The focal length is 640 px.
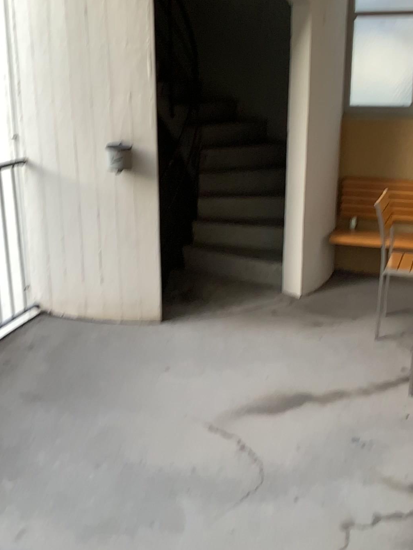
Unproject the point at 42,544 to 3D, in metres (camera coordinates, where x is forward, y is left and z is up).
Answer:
(2.26, 0.56, -0.92)

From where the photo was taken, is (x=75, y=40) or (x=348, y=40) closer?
(x=75, y=40)

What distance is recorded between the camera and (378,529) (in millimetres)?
2322

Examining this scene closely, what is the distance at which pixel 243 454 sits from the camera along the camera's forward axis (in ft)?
9.08

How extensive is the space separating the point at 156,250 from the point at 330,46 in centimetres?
188

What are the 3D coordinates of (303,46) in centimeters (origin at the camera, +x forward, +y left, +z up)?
(413, -64, 152)

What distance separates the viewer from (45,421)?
3005 mm

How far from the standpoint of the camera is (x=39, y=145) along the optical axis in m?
3.93

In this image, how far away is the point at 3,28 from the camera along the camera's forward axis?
12.6ft

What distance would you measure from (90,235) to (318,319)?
5.17ft

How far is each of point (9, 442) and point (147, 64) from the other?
216 centimetres

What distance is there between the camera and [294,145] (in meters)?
4.40

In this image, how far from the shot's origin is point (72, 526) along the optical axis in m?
2.34

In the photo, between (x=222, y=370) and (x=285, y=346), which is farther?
(x=285, y=346)

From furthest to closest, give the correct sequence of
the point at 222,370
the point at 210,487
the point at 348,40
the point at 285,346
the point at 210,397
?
the point at 348,40
the point at 285,346
the point at 222,370
the point at 210,397
the point at 210,487

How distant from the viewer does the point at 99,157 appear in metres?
3.85

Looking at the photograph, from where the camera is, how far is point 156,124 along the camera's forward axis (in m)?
3.78

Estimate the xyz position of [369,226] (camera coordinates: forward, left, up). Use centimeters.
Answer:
(495, -128, 38)

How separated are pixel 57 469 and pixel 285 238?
2.49 m

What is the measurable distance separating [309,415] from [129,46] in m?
2.27

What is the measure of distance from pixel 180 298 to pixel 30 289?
3.37ft

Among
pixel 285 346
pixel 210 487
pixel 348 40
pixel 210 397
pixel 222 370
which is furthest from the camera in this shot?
pixel 348 40

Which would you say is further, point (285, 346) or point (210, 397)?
point (285, 346)
